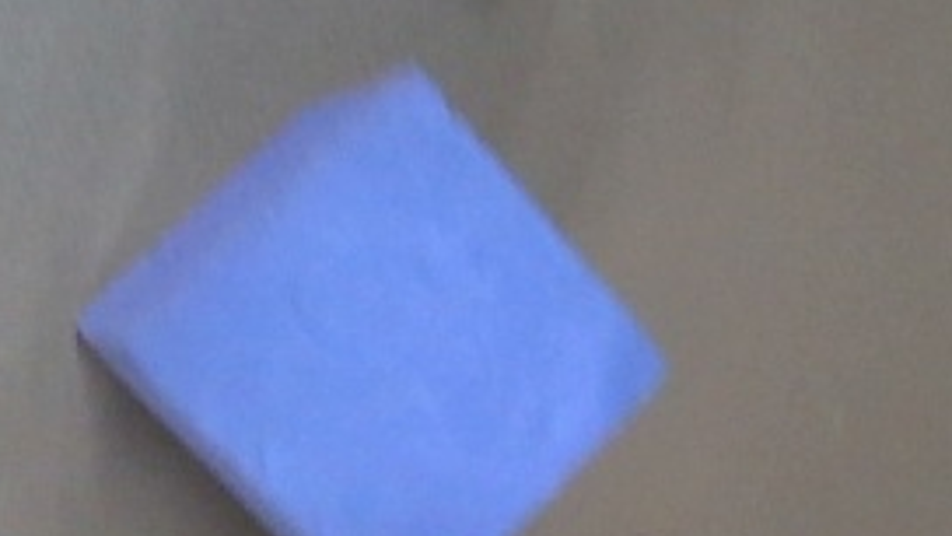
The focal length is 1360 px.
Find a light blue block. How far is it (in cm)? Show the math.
Pixel: (362, 331)
Endpoints: (234, 489), (530, 200)
Apparent size = √((530 - 234)² + (489 - 200)²) = 414 px
Actual size ≈ 6.1 cm
Distance = focal length × actual size / apparent size = 1360 × 6.1 / 414 = 20.0 cm
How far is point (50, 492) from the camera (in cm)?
23.9
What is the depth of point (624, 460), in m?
0.272
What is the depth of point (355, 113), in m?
0.198
